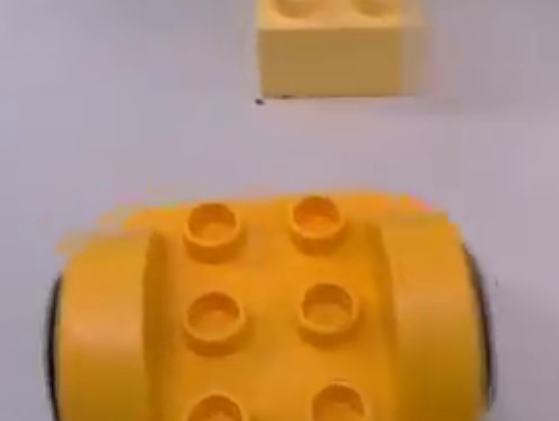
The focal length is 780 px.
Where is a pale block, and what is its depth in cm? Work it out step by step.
Pixel: (335, 16)
Edges: (256, 14), (418, 11)
Apparent size = sqrt((418 - 256)^2 + (14 - 11)^2) = 162 px
True size ≈ 3.3 cm
Depth = focal length * true size / apparent size = 780 * 3.3 / 162 = 15.9 cm
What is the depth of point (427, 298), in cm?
10.2
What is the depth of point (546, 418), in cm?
12.3
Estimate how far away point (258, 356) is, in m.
0.11
